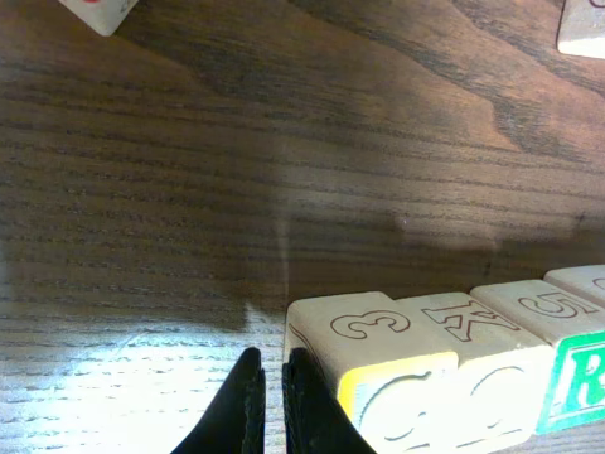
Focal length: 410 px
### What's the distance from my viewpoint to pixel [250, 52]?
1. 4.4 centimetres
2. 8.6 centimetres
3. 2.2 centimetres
2.

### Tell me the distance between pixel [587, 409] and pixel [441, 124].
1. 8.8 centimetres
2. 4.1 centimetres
1.

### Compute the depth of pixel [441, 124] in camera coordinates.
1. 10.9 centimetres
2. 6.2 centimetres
1.

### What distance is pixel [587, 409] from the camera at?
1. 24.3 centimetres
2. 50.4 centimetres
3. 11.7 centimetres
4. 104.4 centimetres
3.

